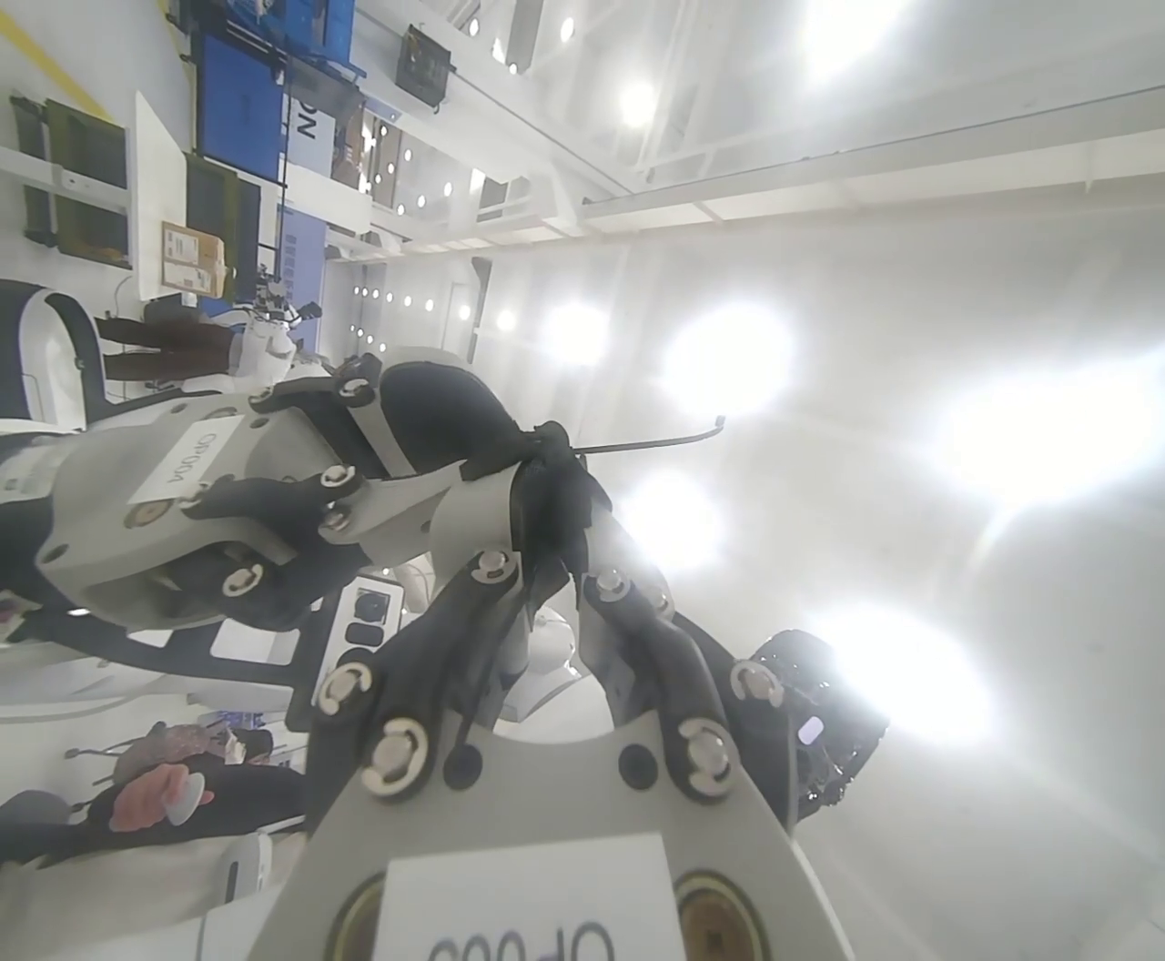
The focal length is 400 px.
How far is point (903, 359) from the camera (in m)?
1.91
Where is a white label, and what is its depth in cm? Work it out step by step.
Location: (601, 899)
Edges: (383, 897), (673, 897)
Size in the image = 673 - 383 = 290 px
Actual size ≈ 3.7 cm
Distance = focal length * actual size / size in the image = 400 * 3.7 / 290 = 5.1 cm
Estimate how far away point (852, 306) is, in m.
2.09
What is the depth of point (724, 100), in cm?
270.9
